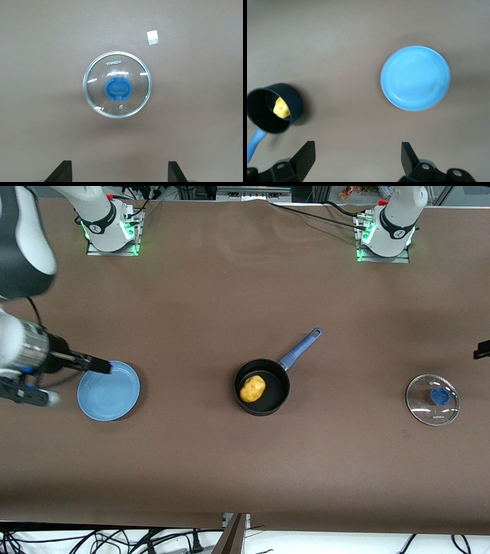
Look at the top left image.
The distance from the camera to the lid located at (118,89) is 16 in.
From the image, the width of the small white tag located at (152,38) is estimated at 1 in.
